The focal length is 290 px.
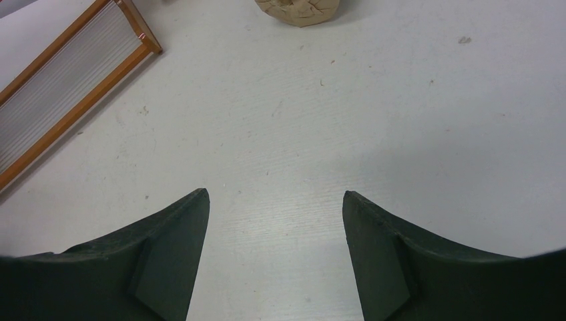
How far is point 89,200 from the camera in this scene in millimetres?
399

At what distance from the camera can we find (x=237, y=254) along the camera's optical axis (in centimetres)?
30.3

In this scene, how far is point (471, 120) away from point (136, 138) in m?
0.400

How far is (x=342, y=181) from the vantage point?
0.287 m

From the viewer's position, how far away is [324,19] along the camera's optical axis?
0.335 m

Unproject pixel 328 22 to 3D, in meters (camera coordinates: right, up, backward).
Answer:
(0.056, 0.164, -0.345)

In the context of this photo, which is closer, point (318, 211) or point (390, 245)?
point (390, 245)

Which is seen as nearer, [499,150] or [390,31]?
[499,150]

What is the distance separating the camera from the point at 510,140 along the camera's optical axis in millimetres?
247

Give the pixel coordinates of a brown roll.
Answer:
(298, 10)

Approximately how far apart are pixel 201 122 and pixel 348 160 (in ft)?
0.633

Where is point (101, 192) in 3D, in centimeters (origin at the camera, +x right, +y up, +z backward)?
(-24.6, -4.4, -39.5)

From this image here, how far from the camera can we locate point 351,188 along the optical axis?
282mm

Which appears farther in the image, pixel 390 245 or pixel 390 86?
pixel 390 86

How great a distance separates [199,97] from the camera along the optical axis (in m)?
0.382

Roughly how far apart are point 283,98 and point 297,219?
13.9cm

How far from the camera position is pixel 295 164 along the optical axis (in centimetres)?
31.0

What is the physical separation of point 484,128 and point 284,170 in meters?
0.191
